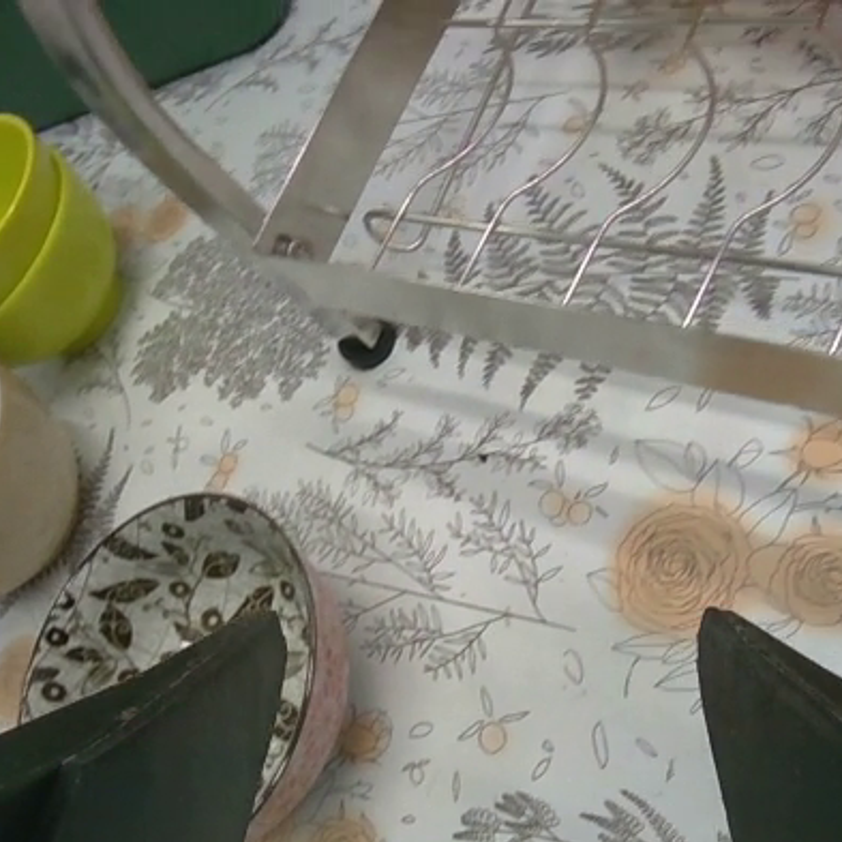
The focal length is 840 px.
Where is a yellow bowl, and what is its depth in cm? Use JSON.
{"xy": [63, 301], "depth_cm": 37.6}
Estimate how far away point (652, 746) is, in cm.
23.7
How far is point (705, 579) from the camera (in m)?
0.246
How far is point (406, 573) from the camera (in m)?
0.293
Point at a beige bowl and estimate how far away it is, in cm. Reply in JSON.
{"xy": [11, 530], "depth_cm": 33.2}
